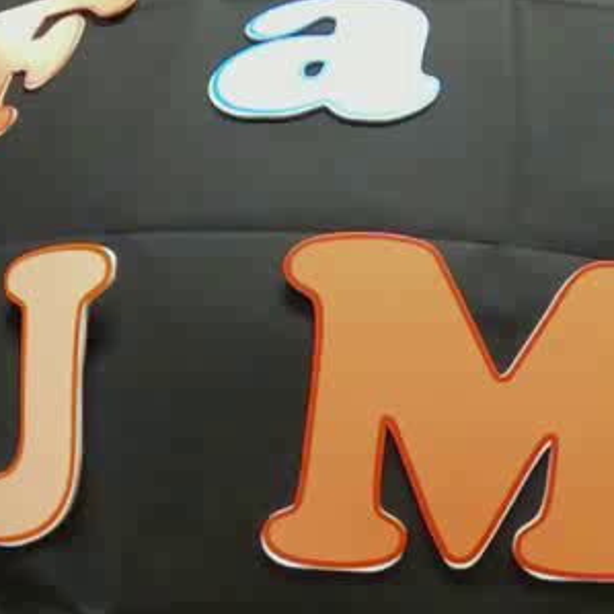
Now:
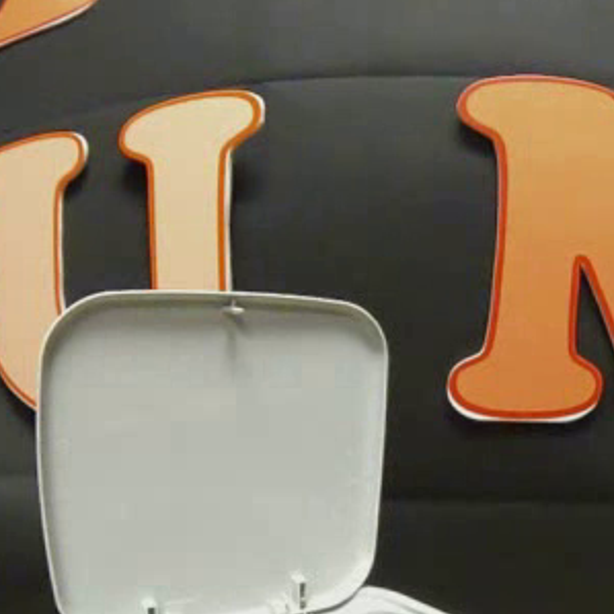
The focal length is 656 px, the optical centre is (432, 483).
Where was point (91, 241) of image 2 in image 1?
out of view
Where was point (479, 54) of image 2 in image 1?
[320, 204]
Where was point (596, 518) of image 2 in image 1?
out of view
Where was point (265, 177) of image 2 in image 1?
[119, 328]
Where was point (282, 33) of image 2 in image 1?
[150, 181]
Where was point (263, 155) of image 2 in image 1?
[117, 306]
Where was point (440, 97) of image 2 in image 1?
[273, 254]
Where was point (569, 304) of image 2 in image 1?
[375, 462]
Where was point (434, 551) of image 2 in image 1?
out of view
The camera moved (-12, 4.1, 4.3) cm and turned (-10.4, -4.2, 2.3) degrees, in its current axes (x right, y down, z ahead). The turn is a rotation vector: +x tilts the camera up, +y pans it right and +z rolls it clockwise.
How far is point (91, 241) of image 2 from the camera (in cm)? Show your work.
In image 1: out of view, so can't triangulate
Depth ≈ 50.6 cm
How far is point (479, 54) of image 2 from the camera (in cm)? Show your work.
In image 1: (320, 204)
Lens distortion: too large to triangulate
Depth ≈ 44.6 cm
